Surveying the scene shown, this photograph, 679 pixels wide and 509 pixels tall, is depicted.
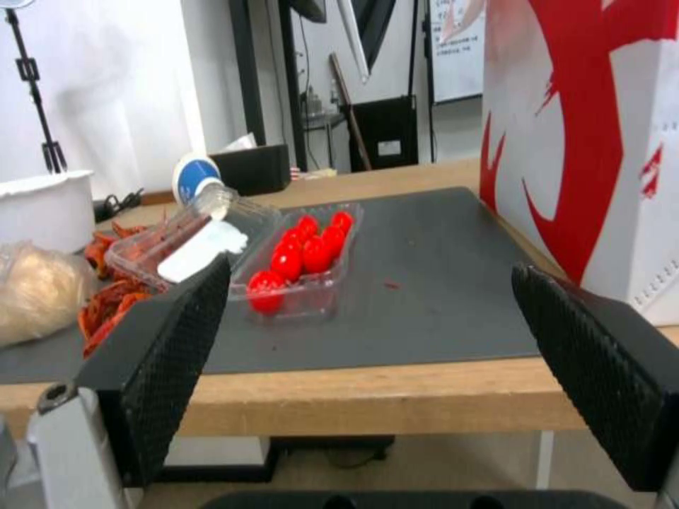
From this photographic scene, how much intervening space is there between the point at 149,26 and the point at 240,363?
799 millimetres

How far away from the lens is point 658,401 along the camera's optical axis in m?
0.07

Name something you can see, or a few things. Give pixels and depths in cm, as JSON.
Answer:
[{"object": "tomato box", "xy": [304, 262], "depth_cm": 34.8}, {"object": "takeout bag", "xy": [601, 141], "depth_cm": 22.3}]

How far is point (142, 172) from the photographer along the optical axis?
873 millimetres

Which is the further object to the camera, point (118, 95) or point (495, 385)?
point (118, 95)

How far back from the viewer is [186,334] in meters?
0.09

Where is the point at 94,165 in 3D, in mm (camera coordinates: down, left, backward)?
(-181, 653, -907)

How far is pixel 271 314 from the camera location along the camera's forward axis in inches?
11.61

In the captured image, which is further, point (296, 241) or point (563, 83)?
point (296, 241)

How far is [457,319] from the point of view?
0.26m

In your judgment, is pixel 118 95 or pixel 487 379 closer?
pixel 487 379

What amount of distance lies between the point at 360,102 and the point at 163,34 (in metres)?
2.04

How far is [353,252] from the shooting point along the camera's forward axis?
1.328 ft

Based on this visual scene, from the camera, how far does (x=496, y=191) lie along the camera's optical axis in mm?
409

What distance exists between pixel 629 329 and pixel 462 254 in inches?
11.10

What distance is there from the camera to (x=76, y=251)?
21.96 inches

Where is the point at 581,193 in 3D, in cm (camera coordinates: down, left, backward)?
(-3.4, -17.3, -24.6)

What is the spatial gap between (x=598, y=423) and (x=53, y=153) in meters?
1.01
